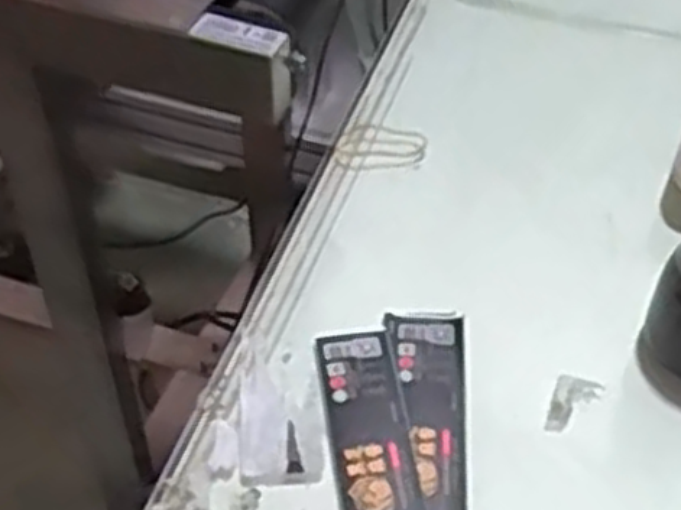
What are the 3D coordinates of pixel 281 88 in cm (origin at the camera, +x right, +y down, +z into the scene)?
(-3.5, -9.8, 64.6)

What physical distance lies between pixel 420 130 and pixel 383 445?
252mm

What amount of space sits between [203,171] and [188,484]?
1114mm

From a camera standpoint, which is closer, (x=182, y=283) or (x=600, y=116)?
(x=600, y=116)

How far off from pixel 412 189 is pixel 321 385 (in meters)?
0.17

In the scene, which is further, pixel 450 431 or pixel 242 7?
pixel 242 7

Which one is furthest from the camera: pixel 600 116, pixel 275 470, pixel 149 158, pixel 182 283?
pixel 149 158

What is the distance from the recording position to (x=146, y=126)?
145.5cm

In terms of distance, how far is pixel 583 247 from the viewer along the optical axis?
63.8 centimetres

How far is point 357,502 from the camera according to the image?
505mm

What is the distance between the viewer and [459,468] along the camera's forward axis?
521 millimetres

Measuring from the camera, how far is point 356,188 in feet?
2.21

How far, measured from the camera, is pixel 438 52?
77.2 centimetres

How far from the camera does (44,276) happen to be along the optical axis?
3.521ft

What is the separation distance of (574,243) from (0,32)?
389 mm

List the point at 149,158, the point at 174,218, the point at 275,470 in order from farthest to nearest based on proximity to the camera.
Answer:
1. the point at 174,218
2. the point at 149,158
3. the point at 275,470

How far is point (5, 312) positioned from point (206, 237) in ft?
0.89

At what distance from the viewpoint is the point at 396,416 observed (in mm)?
541

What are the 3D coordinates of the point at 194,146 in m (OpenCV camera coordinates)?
(-0.206, -0.152, 1.537)

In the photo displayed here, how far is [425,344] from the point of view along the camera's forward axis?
575mm

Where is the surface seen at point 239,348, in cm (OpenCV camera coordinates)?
(-5.4, 5.1, 57.6)

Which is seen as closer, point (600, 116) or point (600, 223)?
point (600, 223)

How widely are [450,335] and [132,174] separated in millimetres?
1058
